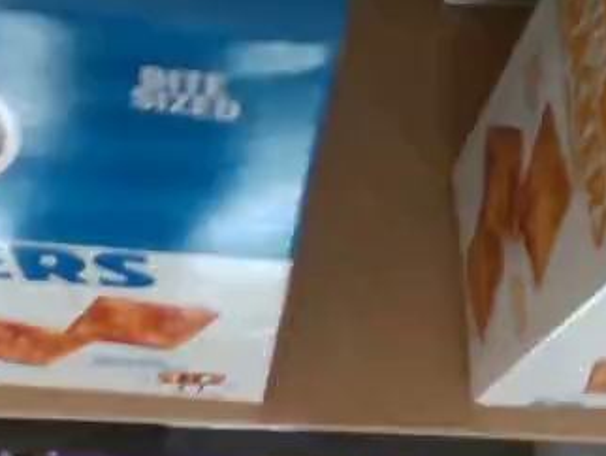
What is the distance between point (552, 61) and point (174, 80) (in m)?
0.126

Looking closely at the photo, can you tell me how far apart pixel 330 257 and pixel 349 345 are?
0.028m

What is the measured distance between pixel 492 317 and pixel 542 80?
7.3cm

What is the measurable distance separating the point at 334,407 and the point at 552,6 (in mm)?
135

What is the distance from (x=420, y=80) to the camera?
1.191ft

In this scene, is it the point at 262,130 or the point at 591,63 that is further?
the point at 591,63

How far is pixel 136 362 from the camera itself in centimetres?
27.8

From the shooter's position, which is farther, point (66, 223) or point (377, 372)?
point (377, 372)

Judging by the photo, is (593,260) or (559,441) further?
(559,441)

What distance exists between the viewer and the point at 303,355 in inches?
13.01

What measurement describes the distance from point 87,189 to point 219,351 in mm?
99

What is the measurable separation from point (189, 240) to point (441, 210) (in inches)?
6.64

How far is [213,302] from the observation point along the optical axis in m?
0.227

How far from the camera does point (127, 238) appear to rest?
0.635 ft

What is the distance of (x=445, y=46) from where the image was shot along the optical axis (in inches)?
14.48

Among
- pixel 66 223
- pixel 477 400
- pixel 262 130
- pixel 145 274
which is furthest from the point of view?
pixel 477 400

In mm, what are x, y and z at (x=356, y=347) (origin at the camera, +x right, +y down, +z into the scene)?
(16, 35, 332)

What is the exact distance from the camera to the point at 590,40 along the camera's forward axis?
219mm

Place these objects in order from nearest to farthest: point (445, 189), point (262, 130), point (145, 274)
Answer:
point (262, 130)
point (145, 274)
point (445, 189)

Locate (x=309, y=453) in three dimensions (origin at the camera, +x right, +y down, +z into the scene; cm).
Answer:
(0.2, 7.2, 36.2)

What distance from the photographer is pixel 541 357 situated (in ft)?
0.873

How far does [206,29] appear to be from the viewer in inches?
5.02

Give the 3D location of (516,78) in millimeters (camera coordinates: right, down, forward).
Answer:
(50, -35, 272)
